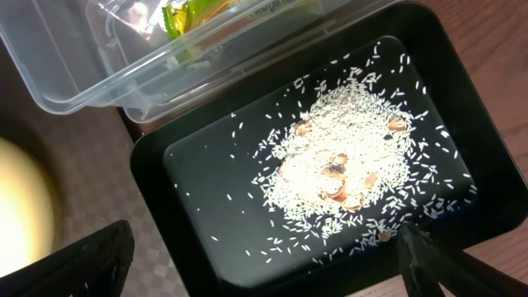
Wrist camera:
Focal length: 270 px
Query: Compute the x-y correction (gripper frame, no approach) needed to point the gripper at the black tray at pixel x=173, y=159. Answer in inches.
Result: Shift 3.4 inches to the left and 1.9 inches down.
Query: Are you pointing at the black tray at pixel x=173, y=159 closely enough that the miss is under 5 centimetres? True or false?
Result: False.
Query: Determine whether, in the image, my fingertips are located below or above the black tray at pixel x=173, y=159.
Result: The fingertips appear below the black tray at pixel x=173, y=159 in the image.
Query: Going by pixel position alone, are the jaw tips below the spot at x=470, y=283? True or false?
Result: False.
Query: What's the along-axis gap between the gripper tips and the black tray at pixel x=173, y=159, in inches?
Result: 6.4 inches ahead.
